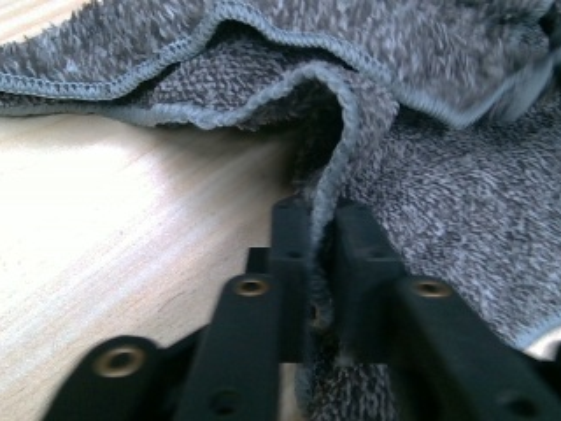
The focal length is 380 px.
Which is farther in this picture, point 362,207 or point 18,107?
point 18,107

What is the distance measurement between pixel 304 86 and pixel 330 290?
0.050 metres

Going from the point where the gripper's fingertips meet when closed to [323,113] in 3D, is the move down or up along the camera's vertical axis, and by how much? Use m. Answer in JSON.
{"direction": "up", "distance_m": 0.035}

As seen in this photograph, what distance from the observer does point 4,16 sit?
14.3cm

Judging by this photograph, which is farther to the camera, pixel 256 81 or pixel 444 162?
pixel 444 162

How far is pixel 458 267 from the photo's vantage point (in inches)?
4.18

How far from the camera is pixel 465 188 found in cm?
12.0

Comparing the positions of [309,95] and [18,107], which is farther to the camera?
[18,107]

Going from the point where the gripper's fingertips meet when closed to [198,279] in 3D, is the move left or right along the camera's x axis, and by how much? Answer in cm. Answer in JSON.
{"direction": "left", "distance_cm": 3.6}

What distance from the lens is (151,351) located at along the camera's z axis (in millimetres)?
60

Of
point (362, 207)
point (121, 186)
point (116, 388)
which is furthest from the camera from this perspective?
point (121, 186)

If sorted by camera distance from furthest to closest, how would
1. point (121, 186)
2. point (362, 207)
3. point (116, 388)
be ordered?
point (121, 186) → point (362, 207) → point (116, 388)

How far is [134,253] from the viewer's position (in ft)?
0.379

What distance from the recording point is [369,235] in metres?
0.084

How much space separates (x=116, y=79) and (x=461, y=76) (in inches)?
3.94

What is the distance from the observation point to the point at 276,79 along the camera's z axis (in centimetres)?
10.1

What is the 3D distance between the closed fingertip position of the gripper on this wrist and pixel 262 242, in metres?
0.019

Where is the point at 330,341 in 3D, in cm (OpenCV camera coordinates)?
(1.2, 3.2, 9.2)

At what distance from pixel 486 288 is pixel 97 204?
118 mm

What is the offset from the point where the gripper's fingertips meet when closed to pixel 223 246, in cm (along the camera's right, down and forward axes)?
(-2.9, 0.4, 0.6)

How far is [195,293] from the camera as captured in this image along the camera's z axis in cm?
11.3

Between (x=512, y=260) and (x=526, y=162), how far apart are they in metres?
0.043

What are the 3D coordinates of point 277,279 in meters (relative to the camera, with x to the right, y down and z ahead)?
(-0.001, 0.013, 0.074)

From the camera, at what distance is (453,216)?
114mm

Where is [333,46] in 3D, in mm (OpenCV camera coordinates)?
(13, -41, 95)

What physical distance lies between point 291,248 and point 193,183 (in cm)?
5.8
